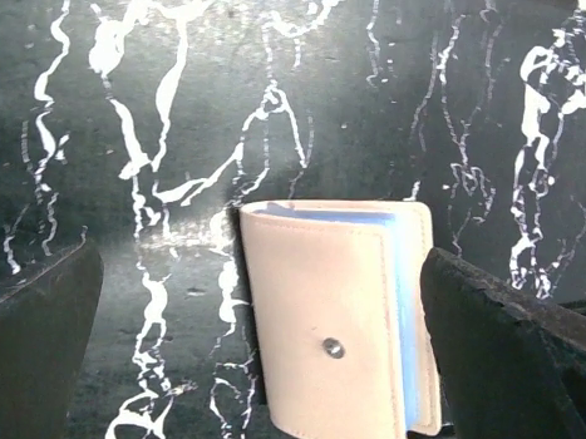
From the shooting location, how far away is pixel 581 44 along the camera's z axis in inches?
11.70

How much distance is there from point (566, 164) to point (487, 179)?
0.183 ft

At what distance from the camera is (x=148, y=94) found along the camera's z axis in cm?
21.5

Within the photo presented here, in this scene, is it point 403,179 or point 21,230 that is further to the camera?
point 403,179

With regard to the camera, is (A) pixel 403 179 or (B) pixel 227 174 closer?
(B) pixel 227 174

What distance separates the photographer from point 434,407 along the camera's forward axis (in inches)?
8.75

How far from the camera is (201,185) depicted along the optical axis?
23.2 centimetres

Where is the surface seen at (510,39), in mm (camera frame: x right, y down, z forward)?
(111, -92, 278)

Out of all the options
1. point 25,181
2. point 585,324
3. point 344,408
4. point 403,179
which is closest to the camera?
point 585,324

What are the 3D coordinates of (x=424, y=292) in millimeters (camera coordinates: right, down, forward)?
(35, 20, 149)

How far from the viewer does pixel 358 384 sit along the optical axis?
0.216 metres

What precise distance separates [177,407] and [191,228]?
3.33 inches

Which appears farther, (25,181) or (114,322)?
(114,322)

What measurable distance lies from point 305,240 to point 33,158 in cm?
11.0

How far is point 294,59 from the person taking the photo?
0.235 meters

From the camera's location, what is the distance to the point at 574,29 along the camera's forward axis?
11.53 inches

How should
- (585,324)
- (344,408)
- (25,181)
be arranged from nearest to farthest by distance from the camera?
(585,324) → (25,181) → (344,408)

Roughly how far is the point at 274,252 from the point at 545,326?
0.143 metres

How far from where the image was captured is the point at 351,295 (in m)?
0.204

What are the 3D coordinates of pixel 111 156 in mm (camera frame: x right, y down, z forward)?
(-74, -26, 214)

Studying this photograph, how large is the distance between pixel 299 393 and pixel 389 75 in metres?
0.150

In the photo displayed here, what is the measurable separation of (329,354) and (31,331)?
0.452 feet

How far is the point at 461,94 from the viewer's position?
0.898 ft
